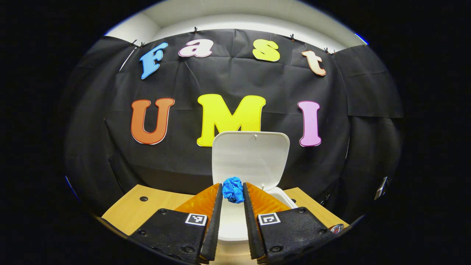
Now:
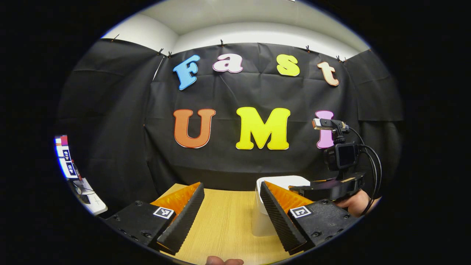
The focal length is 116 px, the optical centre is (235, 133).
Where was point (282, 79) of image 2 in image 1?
[257, 64]
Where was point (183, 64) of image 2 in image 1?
[150, 52]
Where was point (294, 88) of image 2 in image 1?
[273, 74]
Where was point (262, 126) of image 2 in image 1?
[230, 118]
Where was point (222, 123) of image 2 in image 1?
[182, 114]
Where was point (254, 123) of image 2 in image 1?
[219, 114]
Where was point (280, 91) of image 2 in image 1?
[254, 77]
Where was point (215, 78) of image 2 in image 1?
[179, 64]
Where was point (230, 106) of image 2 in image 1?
[192, 94]
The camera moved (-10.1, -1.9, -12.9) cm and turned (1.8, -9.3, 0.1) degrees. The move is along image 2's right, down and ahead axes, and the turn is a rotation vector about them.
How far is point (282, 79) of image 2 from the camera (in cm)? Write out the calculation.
Match in image 1: (257, 64)
Lens distortion: too large to triangulate
Depth ≈ 66.6 cm
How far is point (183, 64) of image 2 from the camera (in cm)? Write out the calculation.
Match in image 1: (150, 52)
Lens distortion: too large to triangulate
Depth ≈ 66.3 cm
